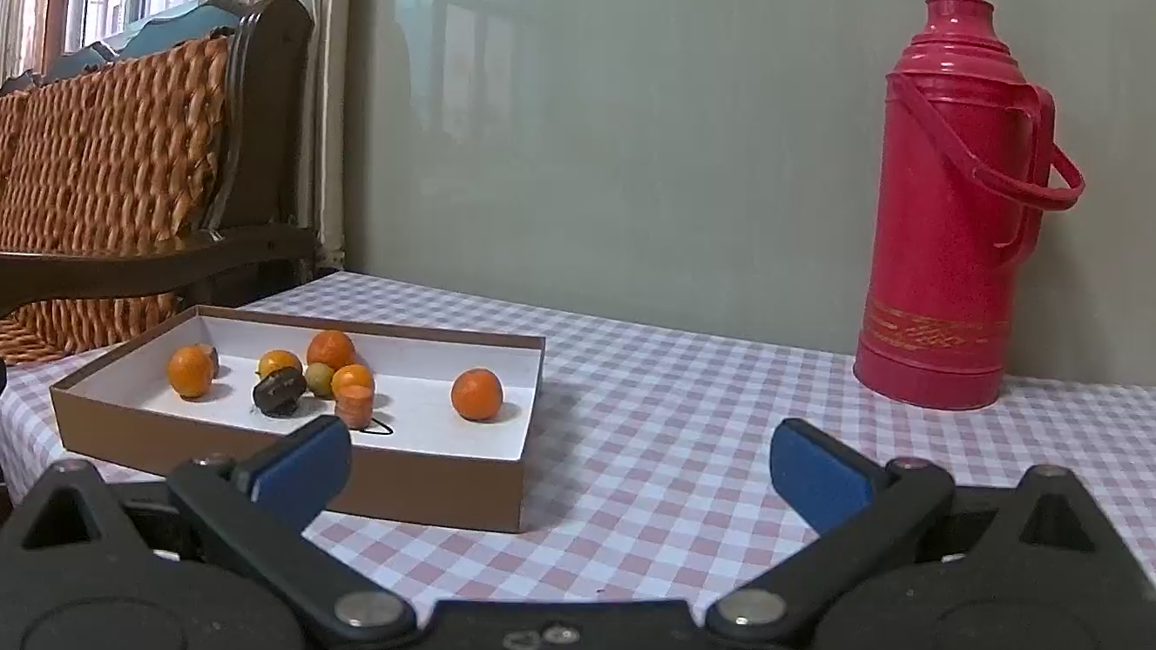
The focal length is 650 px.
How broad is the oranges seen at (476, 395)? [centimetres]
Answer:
3.8 centimetres
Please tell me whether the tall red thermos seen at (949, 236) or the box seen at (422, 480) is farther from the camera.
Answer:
The tall red thermos
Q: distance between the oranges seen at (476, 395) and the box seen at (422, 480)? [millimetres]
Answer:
133 millimetres
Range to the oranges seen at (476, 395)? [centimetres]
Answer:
45.3 centimetres
